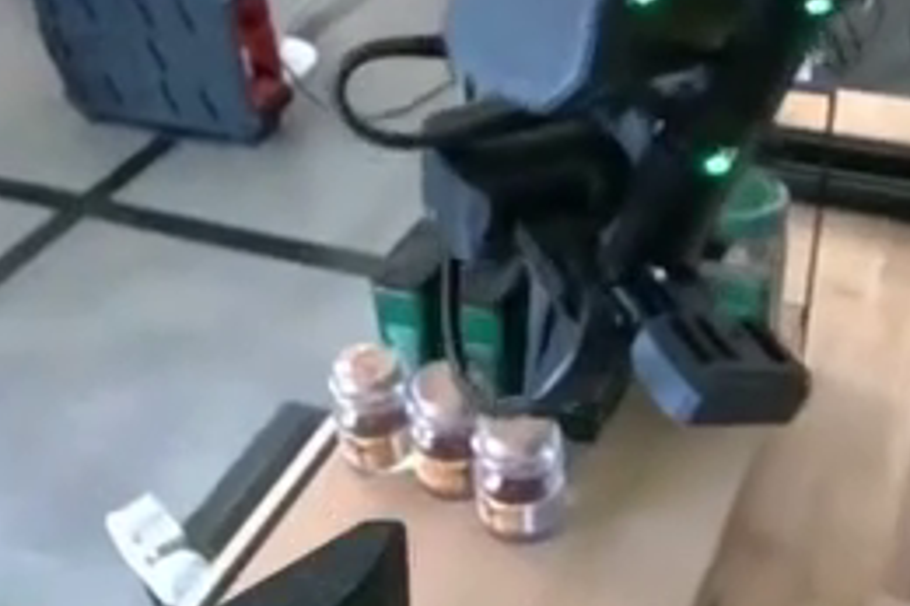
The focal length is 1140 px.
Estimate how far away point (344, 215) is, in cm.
230.7
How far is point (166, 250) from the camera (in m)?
2.251
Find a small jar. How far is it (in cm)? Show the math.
Position in the image: (519, 443)
Endpoints: (474, 479), (565, 479)
Span in the image = 565 − 474 = 91 px
Actual span ≈ 4.1 cm
Depth = focal length × actual span ÷ span in the image = 1140 × 4.1 ÷ 91 = 51.4 cm
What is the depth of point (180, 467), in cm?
177.2
